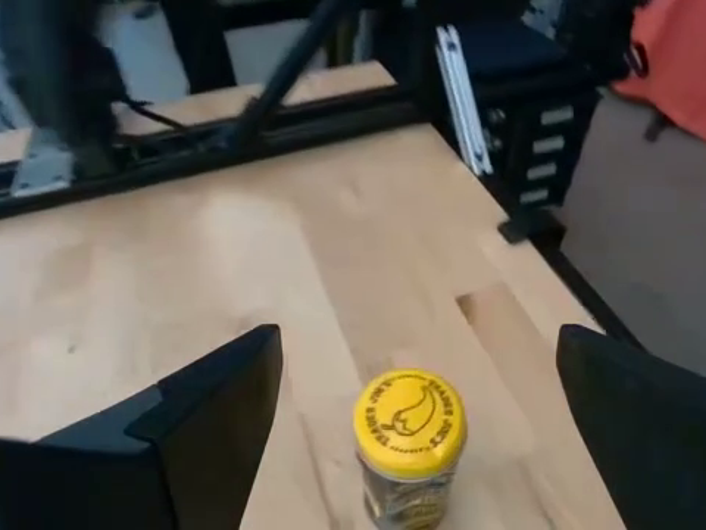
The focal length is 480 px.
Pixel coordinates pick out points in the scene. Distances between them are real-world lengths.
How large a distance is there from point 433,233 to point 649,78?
1.857 m

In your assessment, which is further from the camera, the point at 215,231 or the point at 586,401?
the point at 215,231

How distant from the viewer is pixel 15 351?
1.226 feet

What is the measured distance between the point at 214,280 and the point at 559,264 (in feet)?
0.955

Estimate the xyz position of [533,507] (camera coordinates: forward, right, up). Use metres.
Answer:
(0.268, 0.104, -0.140)

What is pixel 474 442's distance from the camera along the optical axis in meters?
0.297

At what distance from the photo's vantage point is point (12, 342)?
14.94 inches

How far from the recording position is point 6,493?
3.8cm

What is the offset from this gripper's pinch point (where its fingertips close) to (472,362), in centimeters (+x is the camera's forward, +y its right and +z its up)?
(22.6, 7.0, -4.9)

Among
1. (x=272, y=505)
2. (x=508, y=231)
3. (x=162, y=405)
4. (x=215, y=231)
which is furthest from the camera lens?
(x=215, y=231)

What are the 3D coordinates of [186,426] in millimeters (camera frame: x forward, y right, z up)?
(65, -22, -22)

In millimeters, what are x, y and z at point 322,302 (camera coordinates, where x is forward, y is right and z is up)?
(384, -24, -30)

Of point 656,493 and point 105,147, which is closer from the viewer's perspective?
point 656,493

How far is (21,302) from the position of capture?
1.334 feet

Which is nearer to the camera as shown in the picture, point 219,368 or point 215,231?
point 219,368

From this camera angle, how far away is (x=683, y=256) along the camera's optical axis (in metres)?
1.348

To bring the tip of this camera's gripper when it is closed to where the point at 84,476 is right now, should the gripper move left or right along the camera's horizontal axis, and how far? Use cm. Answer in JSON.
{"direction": "left", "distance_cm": 4.1}

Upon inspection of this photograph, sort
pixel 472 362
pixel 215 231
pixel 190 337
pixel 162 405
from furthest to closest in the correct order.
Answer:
pixel 215 231 → pixel 190 337 → pixel 472 362 → pixel 162 405

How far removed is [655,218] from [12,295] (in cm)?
163.8

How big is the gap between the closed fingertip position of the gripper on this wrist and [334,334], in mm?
256

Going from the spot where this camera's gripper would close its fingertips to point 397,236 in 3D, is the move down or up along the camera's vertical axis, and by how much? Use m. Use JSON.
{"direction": "up", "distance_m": 0.046}

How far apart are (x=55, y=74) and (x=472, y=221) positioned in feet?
1.245

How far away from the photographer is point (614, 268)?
1.340 meters

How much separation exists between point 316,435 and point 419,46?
0.407 metres

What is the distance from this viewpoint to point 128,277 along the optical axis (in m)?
0.418

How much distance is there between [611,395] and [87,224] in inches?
19.45

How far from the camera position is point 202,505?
0.229ft
